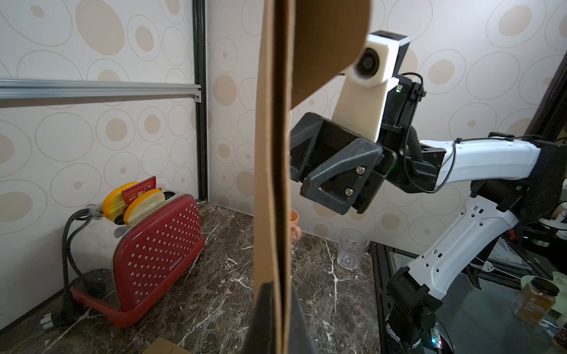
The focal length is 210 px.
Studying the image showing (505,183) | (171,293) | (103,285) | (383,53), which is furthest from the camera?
(171,293)

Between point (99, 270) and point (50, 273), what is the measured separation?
0.688 ft

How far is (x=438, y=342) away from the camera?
48.1 cm

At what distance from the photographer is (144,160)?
2.160ft

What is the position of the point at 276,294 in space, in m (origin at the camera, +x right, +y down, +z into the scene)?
(-0.002, 0.036, 0.069)

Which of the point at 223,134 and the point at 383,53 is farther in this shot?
the point at 223,134

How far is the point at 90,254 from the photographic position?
15.48 inches

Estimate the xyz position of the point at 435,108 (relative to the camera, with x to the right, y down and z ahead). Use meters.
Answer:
(0.430, -0.183, 0.608)

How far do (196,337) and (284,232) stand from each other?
1.639ft

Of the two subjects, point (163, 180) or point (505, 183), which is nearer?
point (505, 183)

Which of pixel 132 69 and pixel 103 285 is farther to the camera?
pixel 132 69

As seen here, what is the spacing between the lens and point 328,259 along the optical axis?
2.242 feet

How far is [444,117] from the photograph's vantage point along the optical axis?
609 mm

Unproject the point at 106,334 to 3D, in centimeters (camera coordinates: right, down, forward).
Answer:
(-35.5, 29.6, 41.3)

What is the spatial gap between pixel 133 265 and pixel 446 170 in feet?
1.884

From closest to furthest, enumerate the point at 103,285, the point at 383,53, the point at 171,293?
the point at 383,53
the point at 103,285
the point at 171,293

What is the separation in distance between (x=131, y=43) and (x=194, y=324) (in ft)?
2.224

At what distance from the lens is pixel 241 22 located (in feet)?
2.291

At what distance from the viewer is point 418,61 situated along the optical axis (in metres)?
0.588

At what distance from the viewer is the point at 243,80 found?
2.482ft

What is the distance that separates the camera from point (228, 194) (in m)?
0.939

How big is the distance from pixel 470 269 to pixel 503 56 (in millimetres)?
573

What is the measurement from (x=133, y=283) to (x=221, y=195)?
551 mm
